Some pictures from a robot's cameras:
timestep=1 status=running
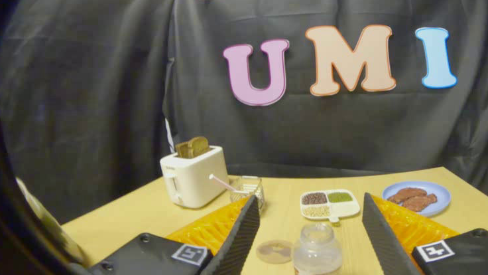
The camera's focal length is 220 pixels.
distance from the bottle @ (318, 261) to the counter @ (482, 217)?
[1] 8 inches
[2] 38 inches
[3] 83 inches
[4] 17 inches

4

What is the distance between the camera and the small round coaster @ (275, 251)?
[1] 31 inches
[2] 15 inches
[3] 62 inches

2

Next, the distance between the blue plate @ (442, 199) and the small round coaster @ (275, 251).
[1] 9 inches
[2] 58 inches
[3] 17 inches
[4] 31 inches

3

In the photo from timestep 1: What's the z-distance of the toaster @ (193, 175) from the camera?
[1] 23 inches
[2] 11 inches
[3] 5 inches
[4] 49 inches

1

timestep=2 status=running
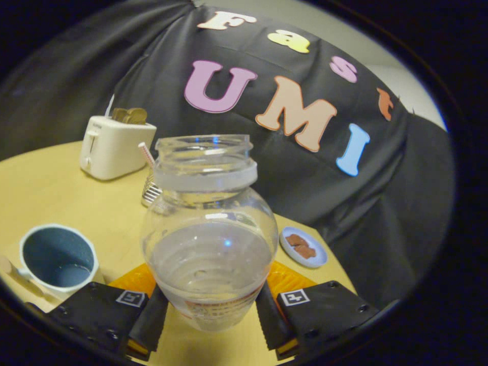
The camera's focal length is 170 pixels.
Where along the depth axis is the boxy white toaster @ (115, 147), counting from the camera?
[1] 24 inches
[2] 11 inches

2

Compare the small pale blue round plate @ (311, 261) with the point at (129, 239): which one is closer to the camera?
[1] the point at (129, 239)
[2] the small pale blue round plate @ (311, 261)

1

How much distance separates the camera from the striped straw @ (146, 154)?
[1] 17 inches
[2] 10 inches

2

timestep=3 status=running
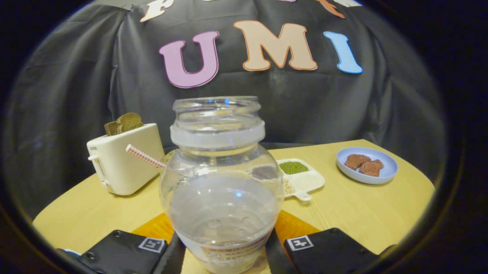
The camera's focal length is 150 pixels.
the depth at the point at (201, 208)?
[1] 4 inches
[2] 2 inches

2

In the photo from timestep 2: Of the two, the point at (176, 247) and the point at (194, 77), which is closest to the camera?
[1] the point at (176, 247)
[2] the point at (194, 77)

1

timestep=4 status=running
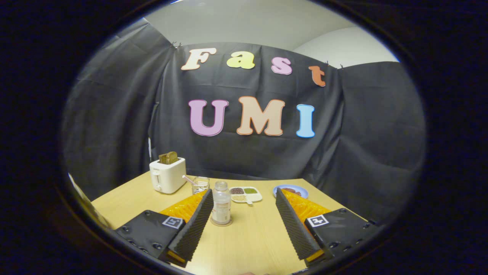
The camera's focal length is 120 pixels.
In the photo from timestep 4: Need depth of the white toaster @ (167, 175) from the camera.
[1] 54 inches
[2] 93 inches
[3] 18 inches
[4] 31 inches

3

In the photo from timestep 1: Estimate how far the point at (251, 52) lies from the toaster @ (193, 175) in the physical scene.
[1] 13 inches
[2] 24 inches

2

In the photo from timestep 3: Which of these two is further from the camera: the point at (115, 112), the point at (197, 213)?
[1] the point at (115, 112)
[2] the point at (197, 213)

1

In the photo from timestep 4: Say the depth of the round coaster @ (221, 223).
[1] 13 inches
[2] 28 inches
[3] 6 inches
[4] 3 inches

1

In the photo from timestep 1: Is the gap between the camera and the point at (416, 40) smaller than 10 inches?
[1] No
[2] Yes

1

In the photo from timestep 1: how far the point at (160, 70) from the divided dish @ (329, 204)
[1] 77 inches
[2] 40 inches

2

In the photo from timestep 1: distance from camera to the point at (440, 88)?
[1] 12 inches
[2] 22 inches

2

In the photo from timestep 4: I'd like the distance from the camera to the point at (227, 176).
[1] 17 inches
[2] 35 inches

2

